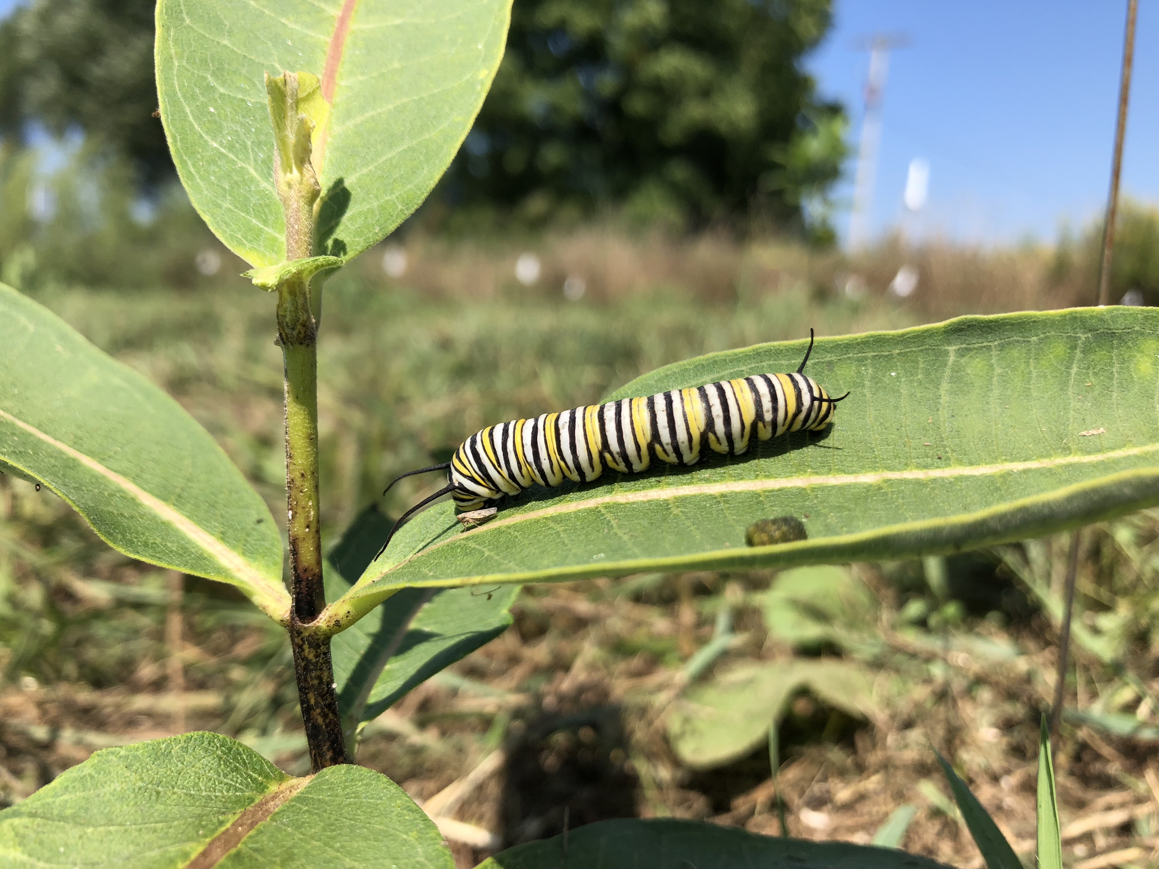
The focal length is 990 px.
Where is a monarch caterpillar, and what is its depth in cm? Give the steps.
Position in the image: (626, 437)
Opposite edges: (383, 492), (845, 395)
Apparent span = √((845 − 383)² + (492 − 395)²) = 472 px
Actual span ≈ 5.5 cm
Distance = focal length × actual span ÷ apparent span = 990 × 5.5 ÷ 472 = 11.5 cm
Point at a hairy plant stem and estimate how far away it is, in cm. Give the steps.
Position in the image: (301, 426)
Opposite edges: (284, 73), (319, 768)
Apparent span = √((319 − 284)² + (768 − 73)²) = 696 px
Actual span ≈ 6.8 cm
Distance = focal length × actual span ÷ apparent span = 990 × 6.8 ÷ 696 = 9.7 cm
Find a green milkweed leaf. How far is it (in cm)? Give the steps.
Position in the image: (402, 628)
Opposite edges: (335, 672), (518, 586)
Apparent span = √((518 − 335)² + (672 − 586)²) = 202 px
Actual span ≈ 2.5 cm
Distance = focal length × actual span ÷ apparent span = 990 × 2.5 ÷ 202 = 12.3 cm
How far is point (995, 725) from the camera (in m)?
0.181
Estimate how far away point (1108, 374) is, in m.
0.093
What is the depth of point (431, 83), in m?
0.107
